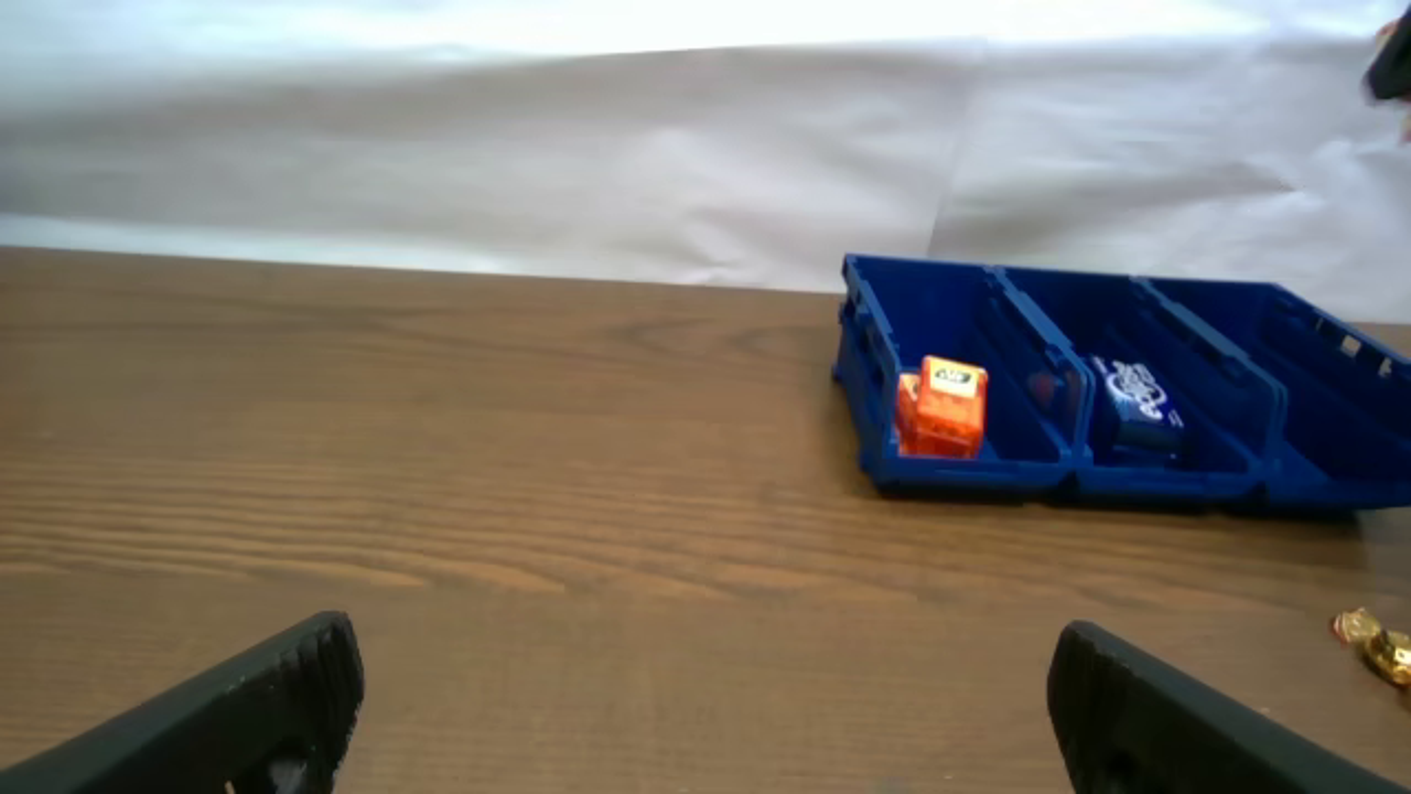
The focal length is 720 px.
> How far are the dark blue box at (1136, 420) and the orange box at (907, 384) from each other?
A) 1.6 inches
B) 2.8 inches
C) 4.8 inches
C) 4.8 inches
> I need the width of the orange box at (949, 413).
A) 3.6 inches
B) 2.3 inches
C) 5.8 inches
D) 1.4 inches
D) 1.4 inches
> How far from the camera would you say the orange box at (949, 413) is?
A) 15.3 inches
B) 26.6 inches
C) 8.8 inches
A) 15.3 inches
